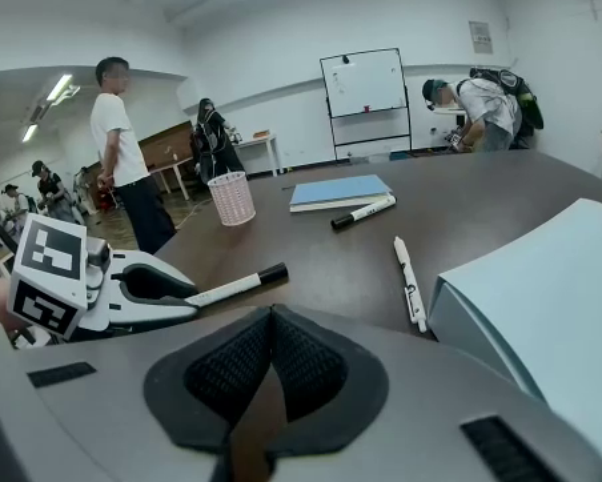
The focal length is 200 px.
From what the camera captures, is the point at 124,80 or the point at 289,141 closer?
the point at 124,80

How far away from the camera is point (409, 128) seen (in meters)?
2.659

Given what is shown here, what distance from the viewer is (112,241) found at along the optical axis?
2.264 m

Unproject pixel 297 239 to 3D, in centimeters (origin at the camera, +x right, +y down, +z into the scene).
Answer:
(-0.5, -0.3, 33.5)

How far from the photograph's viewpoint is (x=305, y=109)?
2.750 m

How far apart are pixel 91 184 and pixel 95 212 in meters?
0.821

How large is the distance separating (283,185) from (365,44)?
3209 millimetres

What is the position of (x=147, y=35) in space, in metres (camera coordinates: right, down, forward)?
(-2.092, -2.797, 1.374)

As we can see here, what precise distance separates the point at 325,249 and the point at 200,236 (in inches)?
10.59

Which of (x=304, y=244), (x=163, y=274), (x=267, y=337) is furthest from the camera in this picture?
(x=304, y=244)

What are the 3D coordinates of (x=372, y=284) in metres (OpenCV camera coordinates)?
(0.083, 0.051, 0.233)

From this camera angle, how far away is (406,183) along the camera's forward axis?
1.451ft

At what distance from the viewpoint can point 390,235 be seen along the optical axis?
0.299m

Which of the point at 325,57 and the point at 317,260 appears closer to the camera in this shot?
the point at 317,260

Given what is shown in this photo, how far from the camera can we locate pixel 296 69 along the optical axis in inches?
93.27

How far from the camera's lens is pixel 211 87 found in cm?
256.1

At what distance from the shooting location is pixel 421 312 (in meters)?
0.183

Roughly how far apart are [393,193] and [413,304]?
28.2cm

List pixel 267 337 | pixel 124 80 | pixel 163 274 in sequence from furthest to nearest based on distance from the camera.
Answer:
pixel 124 80 > pixel 163 274 > pixel 267 337

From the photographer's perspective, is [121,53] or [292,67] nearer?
[121,53]

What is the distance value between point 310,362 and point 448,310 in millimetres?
121

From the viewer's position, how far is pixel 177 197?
11.417ft

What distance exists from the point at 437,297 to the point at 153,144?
4.649 m
